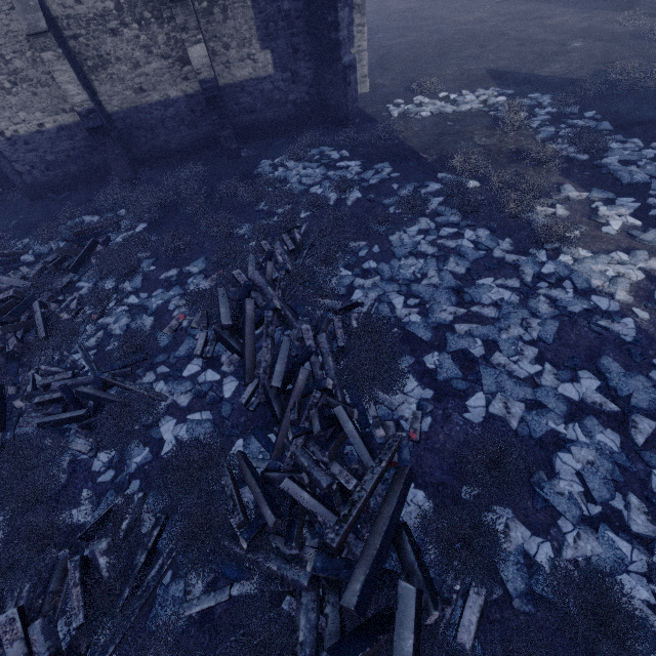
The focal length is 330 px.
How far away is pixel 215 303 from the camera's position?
7543 millimetres

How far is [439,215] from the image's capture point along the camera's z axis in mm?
9172

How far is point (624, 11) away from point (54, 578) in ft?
99.2

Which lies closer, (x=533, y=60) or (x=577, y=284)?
(x=577, y=284)

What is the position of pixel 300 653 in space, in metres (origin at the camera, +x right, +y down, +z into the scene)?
(-0.30, 3.65, 3.68)

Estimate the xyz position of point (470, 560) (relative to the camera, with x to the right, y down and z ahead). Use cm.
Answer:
(179, 291, 411)

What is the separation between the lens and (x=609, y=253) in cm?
740

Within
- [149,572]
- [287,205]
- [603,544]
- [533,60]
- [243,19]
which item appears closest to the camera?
[603,544]

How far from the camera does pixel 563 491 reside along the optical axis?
4637mm

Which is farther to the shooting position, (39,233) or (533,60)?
(533,60)

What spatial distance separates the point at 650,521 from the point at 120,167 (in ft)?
56.9

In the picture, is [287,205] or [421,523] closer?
[421,523]

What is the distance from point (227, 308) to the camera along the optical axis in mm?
7434

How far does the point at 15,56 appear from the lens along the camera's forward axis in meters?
10.7

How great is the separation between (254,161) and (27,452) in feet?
38.5

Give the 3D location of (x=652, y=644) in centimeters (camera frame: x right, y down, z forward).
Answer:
(347, 338, 351)

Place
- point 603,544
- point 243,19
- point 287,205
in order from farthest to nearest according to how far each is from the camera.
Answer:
point 243,19 → point 287,205 → point 603,544

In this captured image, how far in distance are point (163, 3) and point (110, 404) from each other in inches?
508

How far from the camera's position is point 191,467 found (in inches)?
210

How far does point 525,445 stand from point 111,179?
16.2 meters

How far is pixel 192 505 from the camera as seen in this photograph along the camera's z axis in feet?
16.5

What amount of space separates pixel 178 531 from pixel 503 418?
5324mm

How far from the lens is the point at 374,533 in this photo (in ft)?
14.2
